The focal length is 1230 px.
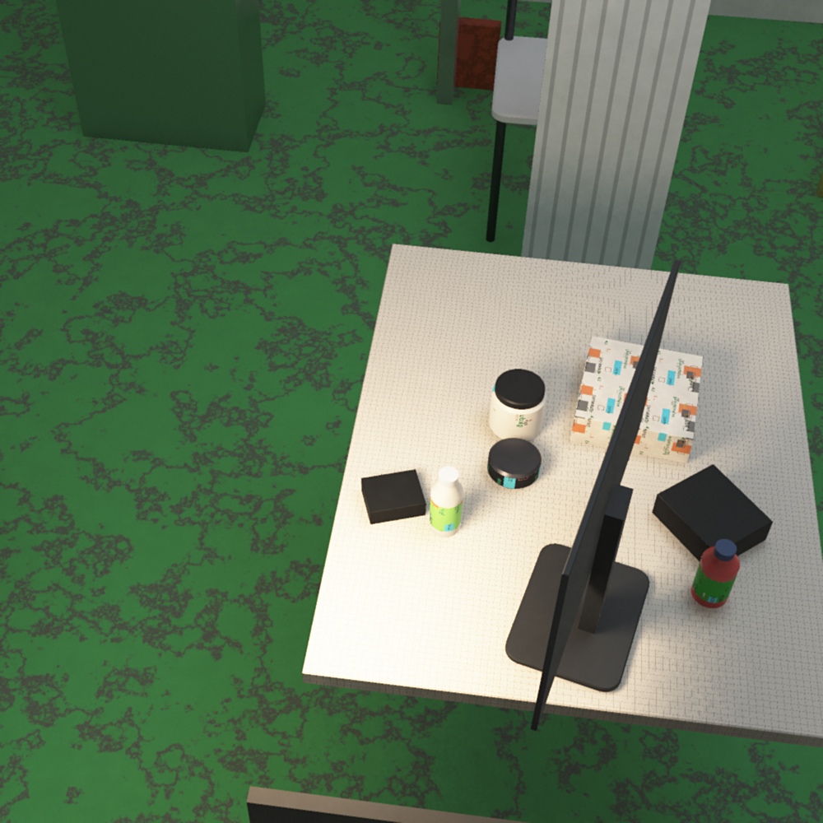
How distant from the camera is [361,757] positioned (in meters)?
2.60

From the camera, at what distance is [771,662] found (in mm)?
1757

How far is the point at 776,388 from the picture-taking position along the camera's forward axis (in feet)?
6.97

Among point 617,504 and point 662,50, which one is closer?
point 617,504

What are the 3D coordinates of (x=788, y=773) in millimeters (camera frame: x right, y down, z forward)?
(796, 765, 2600)

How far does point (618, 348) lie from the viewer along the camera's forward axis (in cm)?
209.5

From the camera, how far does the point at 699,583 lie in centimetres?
179.8

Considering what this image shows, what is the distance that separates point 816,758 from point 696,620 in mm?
1032

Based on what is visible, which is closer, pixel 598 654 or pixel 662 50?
pixel 598 654

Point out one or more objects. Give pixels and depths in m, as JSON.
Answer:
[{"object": "box", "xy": [662, 404], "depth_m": 2.010}]

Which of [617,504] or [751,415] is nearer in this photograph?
[617,504]

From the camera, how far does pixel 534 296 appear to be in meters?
2.27

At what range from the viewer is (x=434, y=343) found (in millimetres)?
2177

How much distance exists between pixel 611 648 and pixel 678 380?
51.4 centimetres

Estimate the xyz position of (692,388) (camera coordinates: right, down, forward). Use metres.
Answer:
(0.465, -0.037, 2.035)

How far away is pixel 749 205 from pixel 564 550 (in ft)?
7.76

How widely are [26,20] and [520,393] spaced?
332.5 cm

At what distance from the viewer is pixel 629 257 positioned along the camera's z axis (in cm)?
322.4
